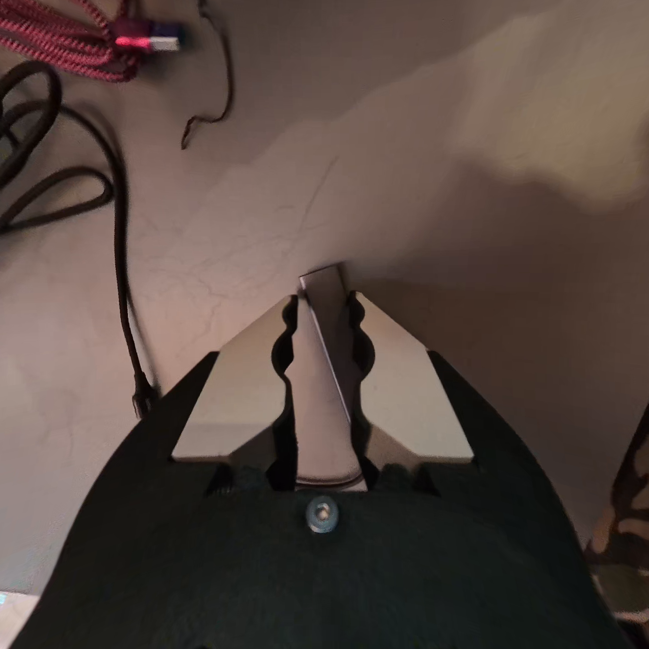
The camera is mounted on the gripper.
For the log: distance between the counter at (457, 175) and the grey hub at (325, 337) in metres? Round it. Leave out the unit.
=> 0.10
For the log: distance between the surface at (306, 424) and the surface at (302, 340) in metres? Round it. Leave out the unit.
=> 0.06
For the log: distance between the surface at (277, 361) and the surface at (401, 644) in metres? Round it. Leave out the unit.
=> 0.07
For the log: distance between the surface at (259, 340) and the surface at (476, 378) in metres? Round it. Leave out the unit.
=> 0.13
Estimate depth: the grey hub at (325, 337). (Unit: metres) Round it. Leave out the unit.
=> 0.15
